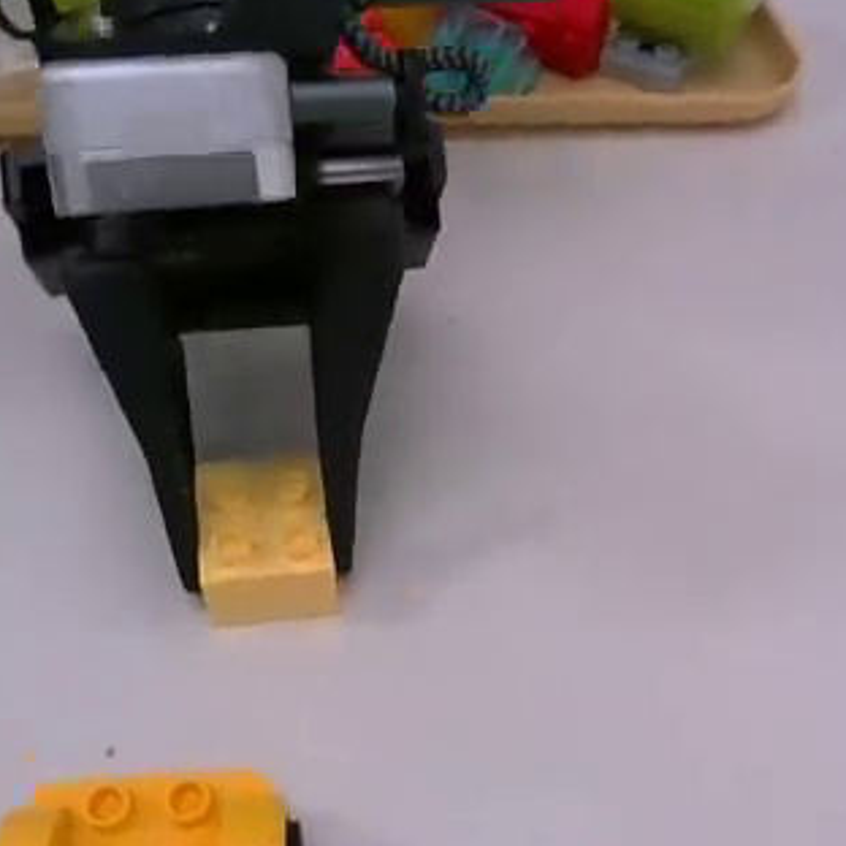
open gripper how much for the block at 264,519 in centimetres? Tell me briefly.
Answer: 2.9 centimeters, roughly.
